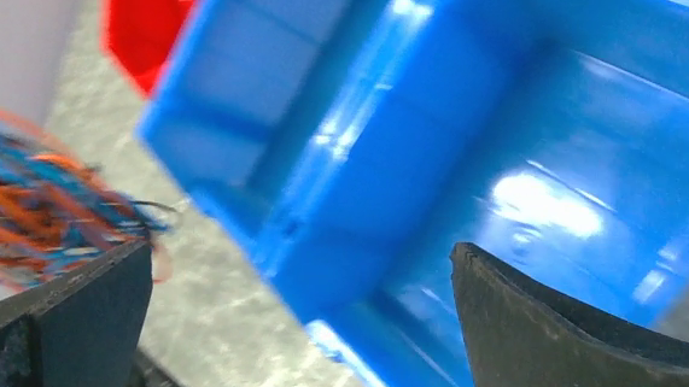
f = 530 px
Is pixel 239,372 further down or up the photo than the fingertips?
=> Down
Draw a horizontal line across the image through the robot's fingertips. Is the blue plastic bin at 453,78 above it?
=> Yes
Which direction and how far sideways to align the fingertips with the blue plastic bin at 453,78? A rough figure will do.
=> Right by 8 cm
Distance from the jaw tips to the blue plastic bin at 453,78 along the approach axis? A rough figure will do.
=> Approximately 14 cm
